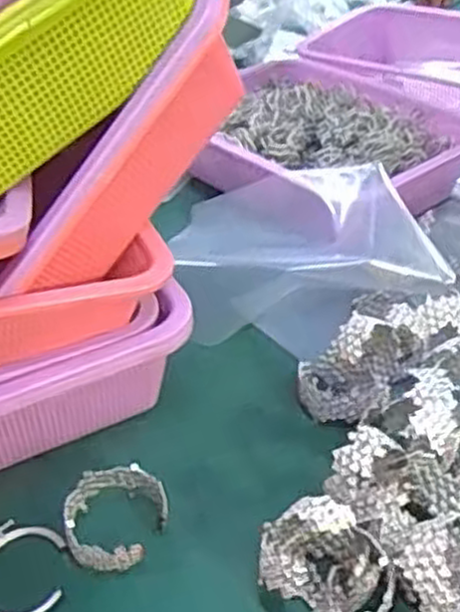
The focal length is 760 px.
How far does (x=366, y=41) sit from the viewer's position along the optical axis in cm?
103.2

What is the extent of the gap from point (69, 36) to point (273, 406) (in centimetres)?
28.6

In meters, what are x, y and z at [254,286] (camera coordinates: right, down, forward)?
(0.021, -0.016, 0.645)

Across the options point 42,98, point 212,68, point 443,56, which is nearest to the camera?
point 42,98

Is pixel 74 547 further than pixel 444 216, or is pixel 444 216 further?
pixel 444 216

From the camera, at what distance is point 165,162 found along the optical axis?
1.544ft

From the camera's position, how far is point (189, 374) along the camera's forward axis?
22.84 inches

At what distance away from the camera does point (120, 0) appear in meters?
0.403

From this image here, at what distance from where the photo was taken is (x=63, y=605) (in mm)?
424

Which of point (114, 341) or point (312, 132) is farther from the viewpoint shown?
point (312, 132)

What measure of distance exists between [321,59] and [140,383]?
560mm

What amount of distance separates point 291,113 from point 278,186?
0.376 feet

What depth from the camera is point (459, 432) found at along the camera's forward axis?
471 millimetres

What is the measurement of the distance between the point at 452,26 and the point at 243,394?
728 mm

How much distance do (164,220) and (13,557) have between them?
1.378ft

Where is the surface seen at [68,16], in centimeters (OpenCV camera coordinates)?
(-8.0, -14.3, 38.4)

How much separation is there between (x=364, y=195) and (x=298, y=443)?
23.3 cm

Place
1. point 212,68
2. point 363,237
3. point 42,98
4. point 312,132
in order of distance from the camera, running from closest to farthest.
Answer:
point 42,98
point 212,68
point 363,237
point 312,132

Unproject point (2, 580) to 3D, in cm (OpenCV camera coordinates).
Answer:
(-13.3, 16.1, 43.7)

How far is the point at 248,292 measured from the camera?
2.132 feet

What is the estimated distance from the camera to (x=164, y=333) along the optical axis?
48.3cm

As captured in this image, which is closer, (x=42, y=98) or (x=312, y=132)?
(x=42, y=98)

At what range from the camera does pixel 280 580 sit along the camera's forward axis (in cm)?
39.6
